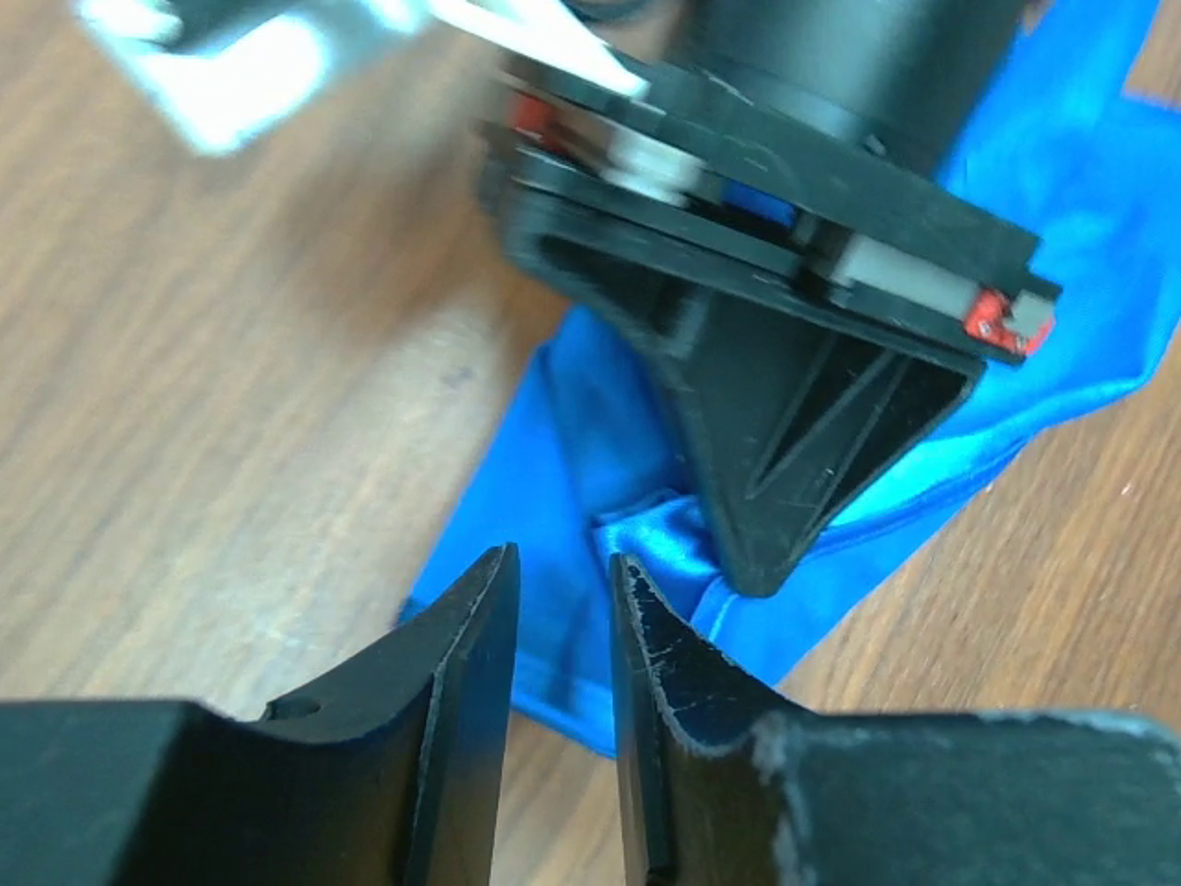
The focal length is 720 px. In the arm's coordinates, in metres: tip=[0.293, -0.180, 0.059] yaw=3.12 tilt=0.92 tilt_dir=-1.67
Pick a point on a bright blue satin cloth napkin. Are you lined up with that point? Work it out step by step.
Bright blue satin cloth napkin: at (580, 480)
Where the gripper would land if lowered vertically: (552, 553)
Error right in the image ≈ 0.008 m
Error up in the image ≈ 0.020 m
Image right, in the arm's axes = (cos(yaw), sin(yaw)) = (cos(3.12), sin(3.12)) = (-1.000, 0.022)
Image up, in the arm's axes = (-sin(yaw), cos(yaw)) = (-0.022, -1.000)
Move = error right × image right + error up × image up = 0.008 × (-1.000, 0.022) + 0.020 × (-0.022, -1.000) = (-0.008, -0.020) m
New position = tip + move = (0.293, -0.180) + (-0.008, -0.020) = (0.285, -0.200) m
Length of the move = √((-0.008)² + (-0.020)²) = 0.022 m
Lined up (within 0.02 m)? 0.022 ≥ 0.02, so no
